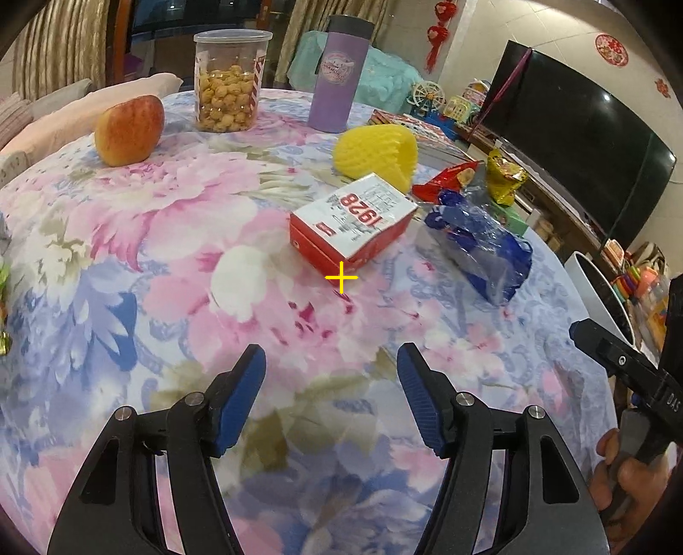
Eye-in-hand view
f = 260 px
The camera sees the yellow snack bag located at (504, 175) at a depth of 20.6 cm.
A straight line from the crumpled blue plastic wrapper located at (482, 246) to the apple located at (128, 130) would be 34.3 cm long.
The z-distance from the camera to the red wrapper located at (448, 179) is 25.1 cm.
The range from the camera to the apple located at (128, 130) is 17.7 cm.
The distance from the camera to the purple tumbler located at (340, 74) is 28.6 cm.
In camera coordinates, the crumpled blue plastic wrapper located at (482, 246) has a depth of 16.9 cm.
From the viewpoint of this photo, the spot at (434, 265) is 19.8 cm away.
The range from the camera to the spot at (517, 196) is 106.4 cm.
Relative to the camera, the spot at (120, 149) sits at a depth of 18.4 cm.
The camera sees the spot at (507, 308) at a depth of 19.0 cm.
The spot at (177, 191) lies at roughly 19.0 cm from the camera.
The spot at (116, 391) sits 9.2 cm from the camera.
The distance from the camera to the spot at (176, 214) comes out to 17.2 cm.
